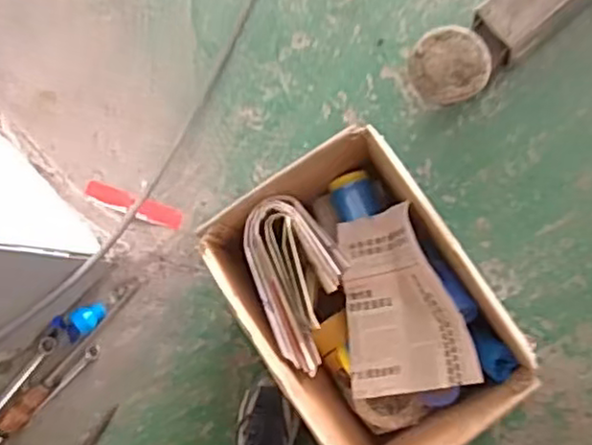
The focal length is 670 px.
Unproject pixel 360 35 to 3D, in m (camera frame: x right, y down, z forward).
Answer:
(0.123, -0.350, 1.237)

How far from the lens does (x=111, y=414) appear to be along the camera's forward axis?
125.5 cm

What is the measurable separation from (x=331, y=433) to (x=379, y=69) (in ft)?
2.161

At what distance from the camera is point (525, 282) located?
113.7 centimetres

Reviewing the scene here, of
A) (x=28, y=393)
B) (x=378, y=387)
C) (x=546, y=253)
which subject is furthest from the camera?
(x=28, y=393)

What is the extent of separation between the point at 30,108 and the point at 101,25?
20.9 centimetres

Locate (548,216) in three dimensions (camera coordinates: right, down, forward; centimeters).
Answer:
(44.8, -1.1, 114.6)

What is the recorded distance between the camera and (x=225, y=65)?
1259 millimetres

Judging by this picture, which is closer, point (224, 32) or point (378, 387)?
point (378, 387)

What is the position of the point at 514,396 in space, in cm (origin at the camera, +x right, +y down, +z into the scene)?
(27.5, 21.8, 82.1)

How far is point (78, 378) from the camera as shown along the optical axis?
1.248 m

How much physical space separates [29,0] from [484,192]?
94.7 centimetres

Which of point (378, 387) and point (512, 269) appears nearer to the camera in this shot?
point (378, 387)

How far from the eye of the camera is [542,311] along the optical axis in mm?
1126

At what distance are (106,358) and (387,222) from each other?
58.7cm

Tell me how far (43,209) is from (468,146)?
75.8 centimetres

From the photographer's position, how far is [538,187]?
115.2cm

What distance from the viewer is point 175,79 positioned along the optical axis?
4.286 ft

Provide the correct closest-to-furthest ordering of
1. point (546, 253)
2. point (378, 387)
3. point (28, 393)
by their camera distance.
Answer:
point (378, 387) < point (546, 253) < point (28, 393)

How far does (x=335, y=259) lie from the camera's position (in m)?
0.898

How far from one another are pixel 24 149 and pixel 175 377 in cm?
51.0

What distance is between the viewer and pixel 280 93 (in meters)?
1.258

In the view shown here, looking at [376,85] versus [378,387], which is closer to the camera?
[378,387]
